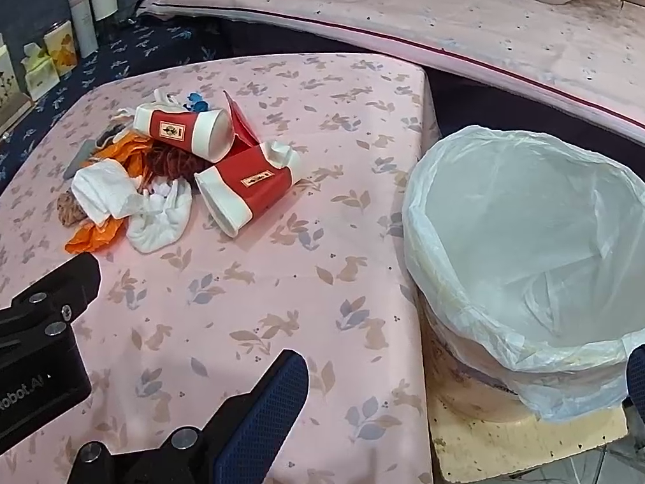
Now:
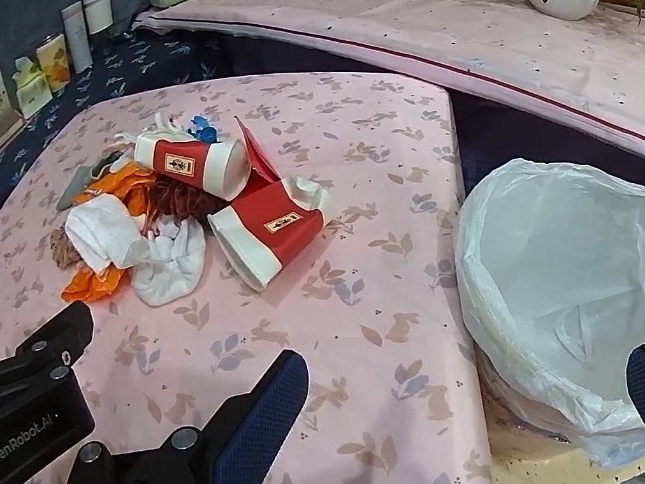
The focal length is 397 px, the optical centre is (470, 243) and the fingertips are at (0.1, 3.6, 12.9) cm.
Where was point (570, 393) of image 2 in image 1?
[493, 329]
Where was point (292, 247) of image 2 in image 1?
[263, 198]
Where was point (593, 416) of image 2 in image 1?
[515, 353]
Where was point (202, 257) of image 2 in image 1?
[188, 210]
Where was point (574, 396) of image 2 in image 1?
[496, 333]
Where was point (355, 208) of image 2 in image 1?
[324, 169]
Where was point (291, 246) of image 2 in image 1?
[261, 198]
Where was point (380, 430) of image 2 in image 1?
[322, 356]
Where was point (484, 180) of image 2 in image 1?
[437, 143]
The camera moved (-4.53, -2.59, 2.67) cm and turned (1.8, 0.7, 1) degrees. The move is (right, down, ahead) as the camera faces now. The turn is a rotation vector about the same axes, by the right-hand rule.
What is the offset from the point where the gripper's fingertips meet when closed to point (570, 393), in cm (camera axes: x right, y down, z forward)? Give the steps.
Match in image 1: (493, 329)
Lens distortion: too large to triangulate
Depth: about 21.5 cm
Right of the camera: about 5.9 cm
Down from the camera: about 8.8 cm
Offset = (right, down, depth) - fingertips = (5.9, 8.8, 21.5) - (0.1, 3.6, 12.9) = (5.8, 5.2, 8.6) cm
Between the fingers? no
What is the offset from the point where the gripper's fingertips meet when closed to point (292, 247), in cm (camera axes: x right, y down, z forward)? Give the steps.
Match in image 1: (263, 198)
Lens distortion: too large to triangulate
Depth: about 25.0 cm
Right of the camera: about -12.1 cm
Down from the camera: about 0.2 cm
Offset = (right, down, depth) - fingertips = (-12.1, 0.2, 25.0) - (0.1, 3.6, 12.9) = (-12.2, -3.4, 12.1) cm
Between the fingers? no
